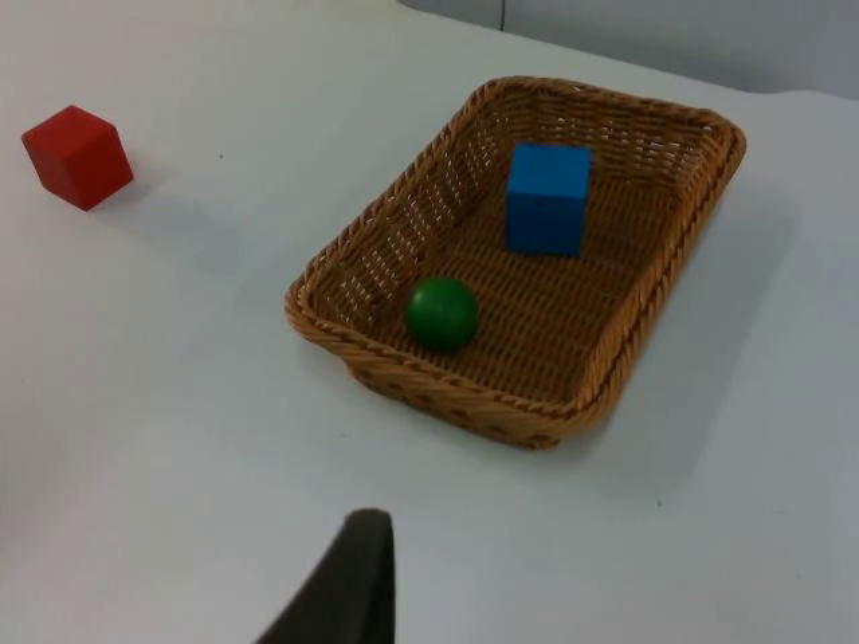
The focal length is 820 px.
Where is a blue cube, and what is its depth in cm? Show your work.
Pixel: (546, 184)
Edge pixels: (541, 252), (551, 146)
Apparent size = √((551 − 541)² + (252 − 146)²) = 106 px
Actual size ≈ 6.9 cm
Depth = focal length × actual size ÷ apparent size = 820 × 6.9 ÷ 106 = 53.4 cm
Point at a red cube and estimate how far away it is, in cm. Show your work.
Pixel: (75, 150)
Edge pixels: (40, 181), (117, 134)
Apparent size = √((117 − 40)² + (181 − 134)²) = 90 px
Actual size ≈ 6.7 cm
Depth = focal length × actual size ÷ apparent size = 820 × 6.7 ÷ 90 = 61.0 cm
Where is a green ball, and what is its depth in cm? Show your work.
Pixel: (443, 305)
Edge pixels: (441, 278), (441, 352)
Apparent size = 352 − 278 = 74 px
Actual size ≈ 4.4 cm
Depth = focal length × actual size ÷ apparent size = 820 × 4.4 ÷ 74 = 48.8 cm
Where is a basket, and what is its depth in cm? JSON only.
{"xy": [546, 362], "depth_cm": 48.9}
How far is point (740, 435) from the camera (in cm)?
46.8
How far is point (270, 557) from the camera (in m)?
0.422
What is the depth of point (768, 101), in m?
0.688
